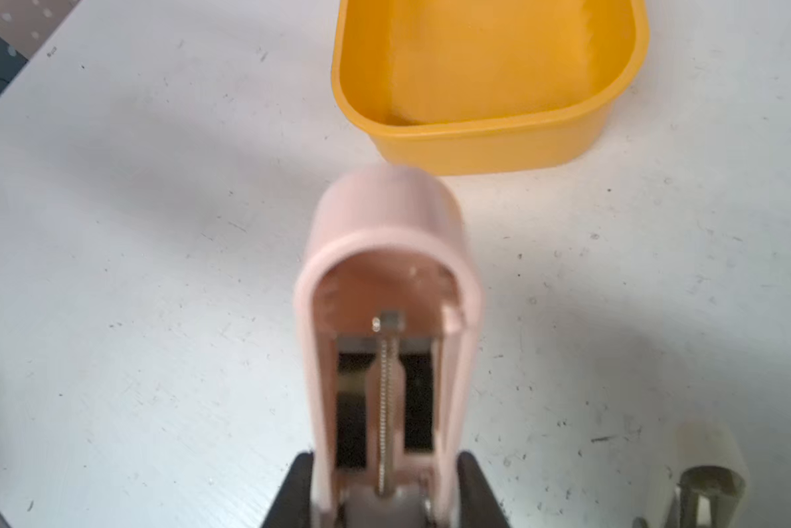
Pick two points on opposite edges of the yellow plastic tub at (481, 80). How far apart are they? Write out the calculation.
True span ~ 16.7 cm
Edges: (341, 0), (642, 0)
Span in the image = 642 - 341 = 301 px
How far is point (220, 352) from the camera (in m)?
0.280
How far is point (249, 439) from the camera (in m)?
0.253
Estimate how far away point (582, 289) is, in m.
0.238
